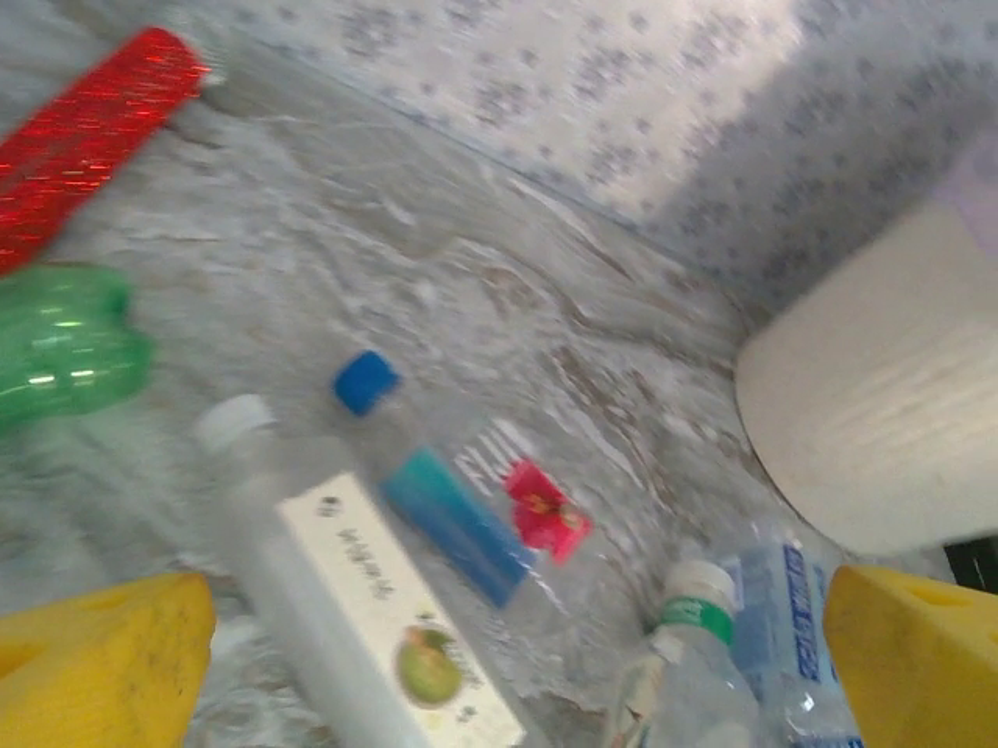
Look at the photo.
Suppose the blue-labelled bottle at (788, 616) and the white-capped bottle at (314, 578) traded spots. Would the blue-labelled bottle at (788, 616) then be farther from the camera than the white-capped bottle at (314, 578)?
(A) yes
(B) no
Answer:
B
If the white-capped bottle at (314, 578) slid sideways at a constant speed, which way, right or left, would get it out of the photo later?
(A) right
(B) left
Answer:
A
Measuring sideways from the white-capped bottle at (314, 578), which edge of the frame, left or right, could a ruler reach in the shortest distance?
(A) left
(B) right
Answer:
A
Looking through the camera, which side of the blue-labelled bottle at (788, 616) does the blue-capped bottle at (445, 499) not sit on, right or left?
(A) right
(B) left
Answer:
A
If you had to point to where the blue-labelled bottle at (788, 616) is, would you point left or right of centre?
(A) right
(B) left
Answer:
A
Applying a synthetic depth-of-field filter focused right near the lens, which would lose less detail, the white-capped bottle at (314, 578) or the blue-labelled bottle at (788, 616)?
(A) the white-capped bottle
(B) the blue-labelled bottle
Answer:
A
